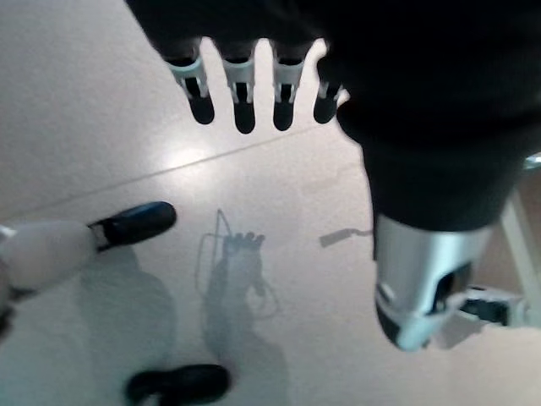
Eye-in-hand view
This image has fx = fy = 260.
pixel column 305, row 191 or pixel column 385, row 226 farther away: pixel column 305, row 191
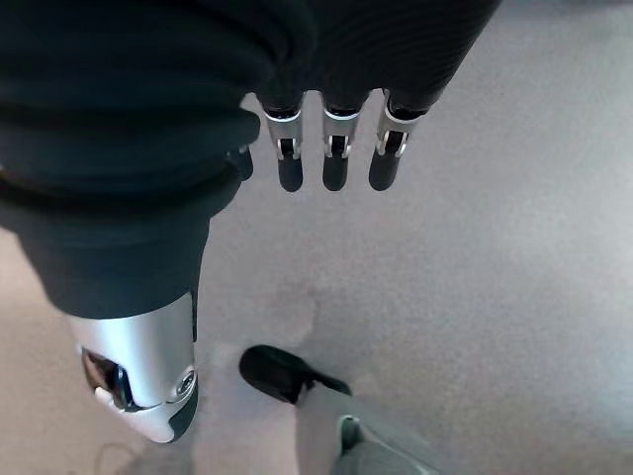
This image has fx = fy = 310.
pixel column 611, row 324 or pixel column 399, row 95 farther away: pixel column 611, row 324
